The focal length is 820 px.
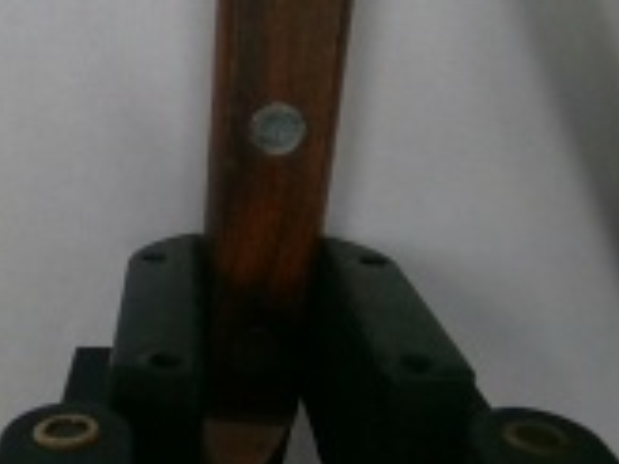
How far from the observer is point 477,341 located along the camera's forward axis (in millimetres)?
111

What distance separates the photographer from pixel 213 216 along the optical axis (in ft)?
0.27

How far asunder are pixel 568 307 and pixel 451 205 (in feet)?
0.07

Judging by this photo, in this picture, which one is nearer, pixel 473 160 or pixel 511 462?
pixel 511 462

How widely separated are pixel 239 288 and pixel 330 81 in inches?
0.89

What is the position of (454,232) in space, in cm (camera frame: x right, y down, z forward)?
(1.8, 0.0, 10.7)

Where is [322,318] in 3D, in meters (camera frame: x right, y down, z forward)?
(0.001, 0.009, 0.084)

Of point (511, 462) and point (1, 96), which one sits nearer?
point (511, 462)

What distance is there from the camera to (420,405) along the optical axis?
71 millimetres

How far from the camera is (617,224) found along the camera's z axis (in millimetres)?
110

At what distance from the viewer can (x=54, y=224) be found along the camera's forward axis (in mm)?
99

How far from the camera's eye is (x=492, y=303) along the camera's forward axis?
11.0 cm

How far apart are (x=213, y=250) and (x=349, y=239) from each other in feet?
0.06

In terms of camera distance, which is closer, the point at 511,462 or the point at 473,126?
the point at 511,462

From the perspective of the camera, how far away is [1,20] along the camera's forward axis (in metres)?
0.09

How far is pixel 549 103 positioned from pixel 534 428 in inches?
1.84

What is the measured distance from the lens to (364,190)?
100mm

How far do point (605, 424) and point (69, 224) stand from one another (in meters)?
0.08

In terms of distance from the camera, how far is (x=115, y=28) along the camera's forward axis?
0.306 ft

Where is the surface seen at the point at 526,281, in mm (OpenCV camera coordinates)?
(27, 6, 110)
